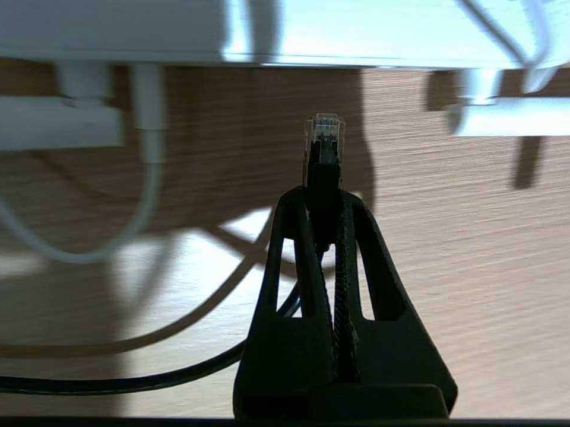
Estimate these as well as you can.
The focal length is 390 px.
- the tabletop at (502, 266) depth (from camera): 193 mm
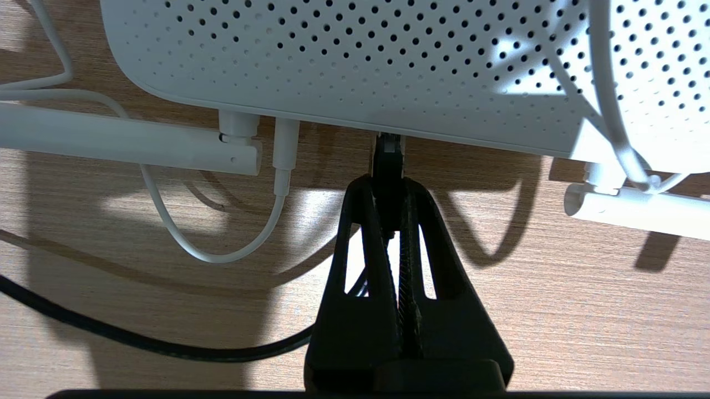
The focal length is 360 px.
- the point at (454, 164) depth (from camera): 148 mm
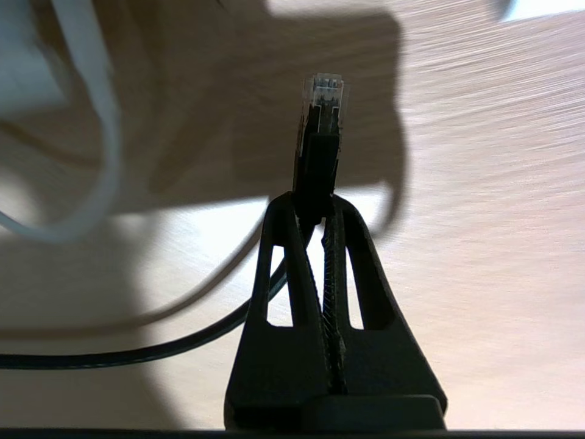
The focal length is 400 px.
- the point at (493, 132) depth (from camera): 141 mm
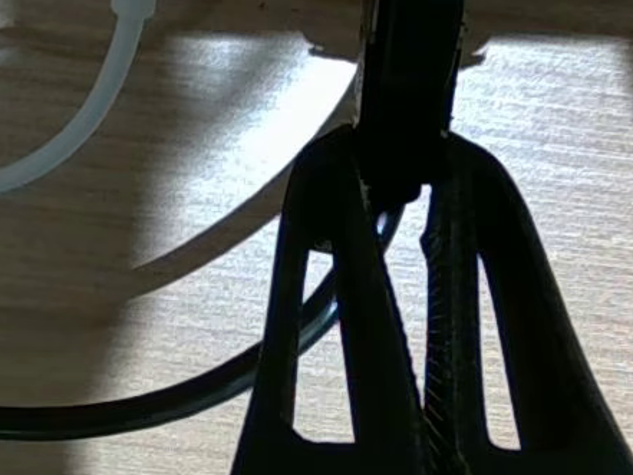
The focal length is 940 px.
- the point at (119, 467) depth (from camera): 194 mm
